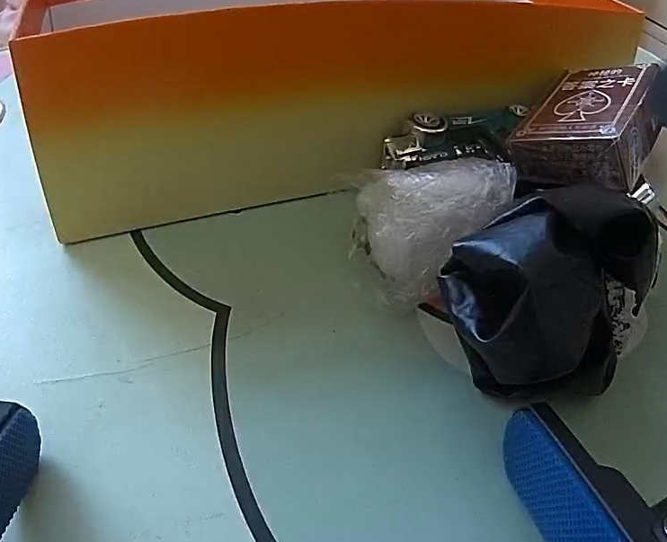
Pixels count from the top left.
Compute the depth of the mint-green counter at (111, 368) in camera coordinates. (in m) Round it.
0.13
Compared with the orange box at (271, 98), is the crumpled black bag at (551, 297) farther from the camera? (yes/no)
no
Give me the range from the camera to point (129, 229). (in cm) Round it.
17
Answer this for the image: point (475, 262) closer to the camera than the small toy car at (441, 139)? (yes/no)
yes
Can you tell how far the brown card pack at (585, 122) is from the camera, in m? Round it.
0.15
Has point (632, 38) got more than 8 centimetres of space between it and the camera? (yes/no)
yes
